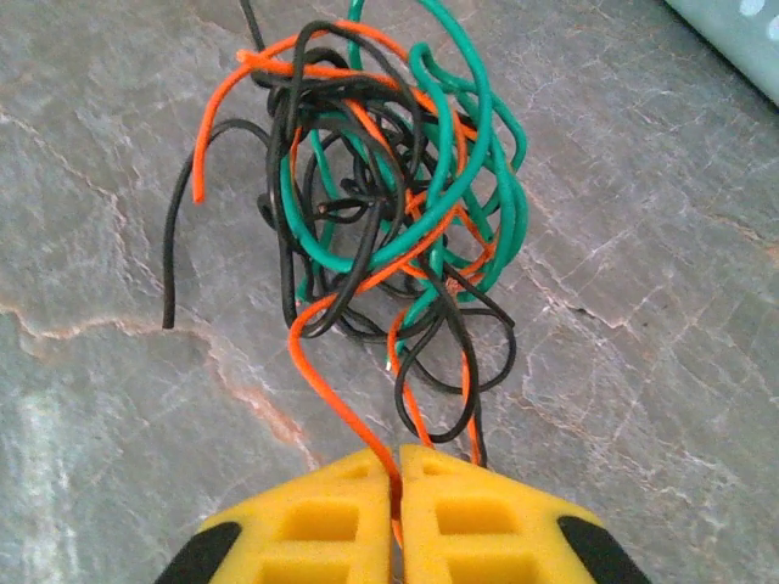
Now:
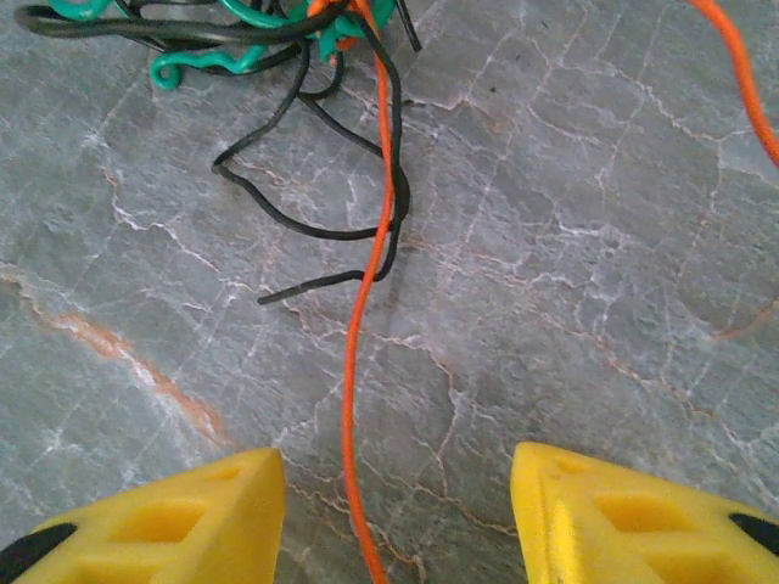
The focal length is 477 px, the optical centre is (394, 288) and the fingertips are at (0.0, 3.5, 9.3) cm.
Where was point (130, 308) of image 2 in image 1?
[316, 403]
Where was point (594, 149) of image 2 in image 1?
[714, 398]
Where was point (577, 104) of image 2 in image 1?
[704, 358]
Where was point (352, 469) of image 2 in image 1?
out of view
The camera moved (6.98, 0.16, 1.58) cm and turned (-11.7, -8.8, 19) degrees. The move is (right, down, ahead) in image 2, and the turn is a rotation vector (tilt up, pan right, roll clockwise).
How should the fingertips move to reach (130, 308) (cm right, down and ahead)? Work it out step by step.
In image 1: (316, 403)
Lens distortion: small
With the camera's turn undone = (316, 403) rotated by (11.7, 8.8, -19) degrees = (414, 311)
Disparity in x = 414 - 130 = 284 px
Pixels from centre = 414 - 394 = 20 px
Depth = (focal length · move right - pixels from centre · move ahead) / disparity = (477 · 6.98 - 20 · 1.58) / 284 = (3329.46 - 31.6) / 284 = 3297.86 / 284 = 11.6 cm
Right of the camera = (x - centre x) · depth / focal length = (130 - 394) · 11.6 / 477 = -6.4 cm
Down from the camera = (y - centre y) · depth / focal length = (308 - 288) · 11.6 / 477 = 0.5 cm
From the fingertips = (right, down, depth) - fingertips = (-6.4, 0.5, 11.6) - (0.0, 3.5, 9.3) = (-6.4, -3.0, 2.3) cm
Would the fingertips close on that exact spot? no
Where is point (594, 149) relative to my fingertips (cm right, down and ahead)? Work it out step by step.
In image 1: (714, 398)
Lens distortion: small
With the camera's turn undone = (714, 398) rotated by (11.7, 8.8, -19) degrees = (836, 172)
Disparity in x = 836 - 594 = 242 px
Pixels from centre = 836 - 394 = 442 px
Depth = (focal length · move right - pixels from centre · move ahead) / disparity = (477 · 6.98 - 442 · 1.58) / 242 = (3329.46 - 698.36) / 242 = 2631.1 / 242 = 10.9 cm
Right of the camera = (x - centre x) · depth / focal length = (594 - 394) · 10.9 / 477 = 4.6 cm
Down from the camera = (y - centre y) · depth / focal length = (149 - 288) · 10.9 / 477 = -3.2 cm
From the fingertips = (right, down, depth) - fingertips = (4.6, -3.2, 10.9) - (0.0, 3.5, 9.3) = (4.6, -6.7, 1.6) cm
Would the fingertips close on that exact spot? no
